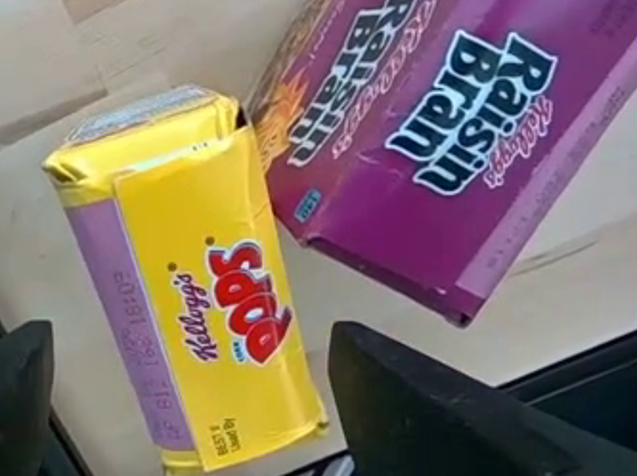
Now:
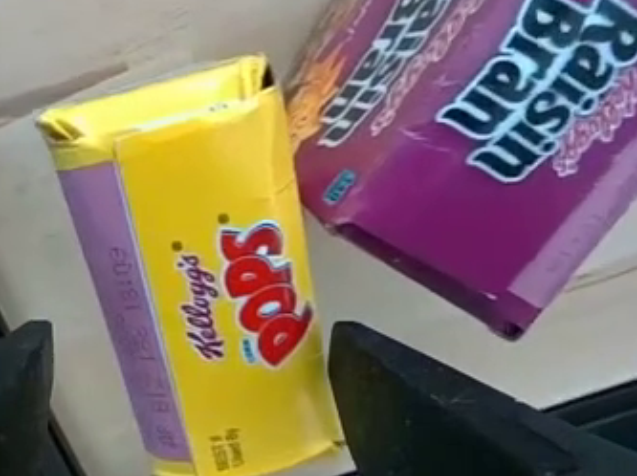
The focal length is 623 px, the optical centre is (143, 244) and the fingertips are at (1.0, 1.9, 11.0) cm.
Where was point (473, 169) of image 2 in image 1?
[418, 186]
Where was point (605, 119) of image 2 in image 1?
[523, 139]
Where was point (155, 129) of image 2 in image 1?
[148, 168]
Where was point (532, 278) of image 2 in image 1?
[475, 273]
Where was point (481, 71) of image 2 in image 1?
[419, 104]
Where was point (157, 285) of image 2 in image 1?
[157, 301]
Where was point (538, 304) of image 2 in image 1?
[482, 296]
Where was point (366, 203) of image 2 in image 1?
[331, 219]
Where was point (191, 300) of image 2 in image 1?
[187, 311]
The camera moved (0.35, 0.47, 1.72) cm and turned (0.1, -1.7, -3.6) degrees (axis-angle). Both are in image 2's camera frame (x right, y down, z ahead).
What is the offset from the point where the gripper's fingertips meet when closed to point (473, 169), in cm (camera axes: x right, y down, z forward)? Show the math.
Match in image 1: (418, 186)
Lens distortion: small
Without the rotation = (418, 186) rotated by (-0.1, 1.7, 3.6) degrees = (443, 205)
Parallax in y = 205 - 169 = 36 px
Pixels from centre = 205 - 244 = -39 px
Depth = (focal length · move down - pixels from centre · move ahead) / parallax = (623 · 0.47 - (-39) · 1.72) / 36 = (292.81 - (-67.08)) / 36 = 359.89 / 36 = 10.0 cm
Right of the camera = (x - centre x) · depth / focal length = (473 - 143) · 10.0 / 623 = 5.3 cm
Down from the camera = (y - centre y) · depth / focal length = (169 - 244) · 10.0 / 623 = -1.2 cm
Offset = (right, down, depth) - fingertips = (5.3, -1.2, 10.0) - (1.0, 1.9, 11.0) = (4.3, -3.1, -1.0) cm
Between the fingers? no
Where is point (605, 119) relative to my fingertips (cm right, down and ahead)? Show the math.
Match in image 1: (523, 139)
Lens distortion: small
Without the rotation = (523, 139) rotated by (-0.1, 1.7, 3.6) degrees = (555, 163)
Parallax in x = 555 - 605 = -50 px
Pixels from centre = 555 - 143 = 412 px
Depth = (focal length · move right - pixels from centre · move ahead) / parallax = (623 · 0.35 - 412 · 1.72) / (-50) = (218.05 - 708.64) / (-50) = -490.59 / (-50) = 9.8 cm
Right of the camera = (x - centre x) · depth / focal length = (605 - 143) · 9.8 / 623 = 7.3 cm
Down from the camera = (y - centre y) · depth / focal length = (119 - 244) · 9.8 / 623 = -2.0 cm
Offset = (right, down, depth) - fingertips = (7.3, -2.0, 9.8) - (1.0, 1.9, 11.0) = (6.3, -3.9, -1.2) cm
Between the fingers? no
